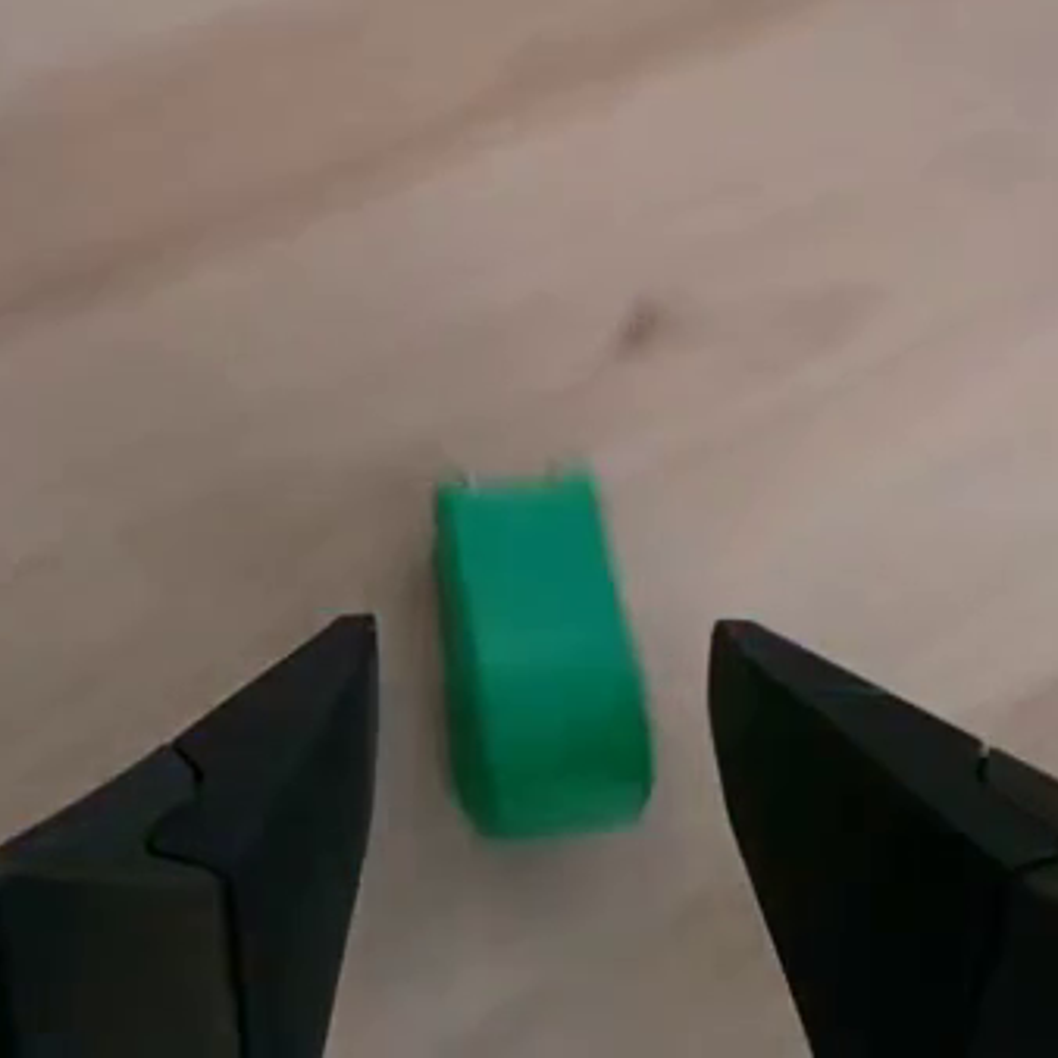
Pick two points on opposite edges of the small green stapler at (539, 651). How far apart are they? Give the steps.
True size: about 3.6 cm
Opposite edges: (523, 481), (558, 836)
Apparent size = sqrt((558 - 523)^2 + (836 - 481)^2) = 357 px
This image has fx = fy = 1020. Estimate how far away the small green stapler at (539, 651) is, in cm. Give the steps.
Distance from the camera = focal length * true size / apparent size = 1020 * 3.6 / 357 = 10.3 cm
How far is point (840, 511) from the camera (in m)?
0.130
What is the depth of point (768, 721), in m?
0.090
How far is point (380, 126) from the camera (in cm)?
12.3
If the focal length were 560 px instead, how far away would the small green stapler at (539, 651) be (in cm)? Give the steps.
Distance from the camera = focal length * true size / apparent size = 560 * 3.6 / 357 = 5.6 cm
